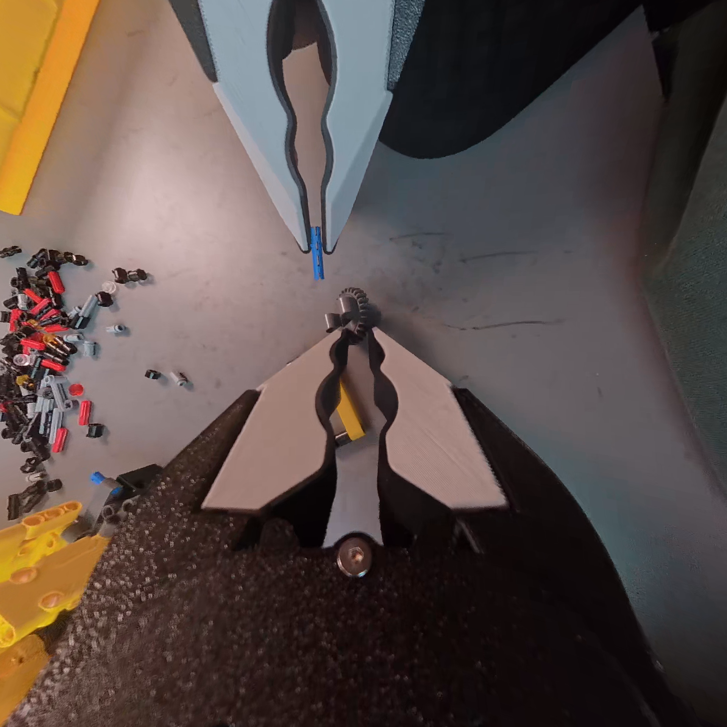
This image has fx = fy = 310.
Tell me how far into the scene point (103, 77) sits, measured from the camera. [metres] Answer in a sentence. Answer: Relative to the camera, point (103, 77) sits at a depth of 0.214 metres.
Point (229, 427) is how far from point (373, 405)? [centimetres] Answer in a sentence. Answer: Point (373, 405) and point (229, 427) sit about 9.6 centimetres from each other.
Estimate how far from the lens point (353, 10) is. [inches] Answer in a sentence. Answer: Seen from the camera, point (353, 10) lies at a depth of 3.9 inches.
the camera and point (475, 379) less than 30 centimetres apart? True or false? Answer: true
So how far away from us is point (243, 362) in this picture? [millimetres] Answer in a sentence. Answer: Looking through the camera, point (243, 362) is about 184 millimetres away.
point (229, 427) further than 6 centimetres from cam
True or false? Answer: true
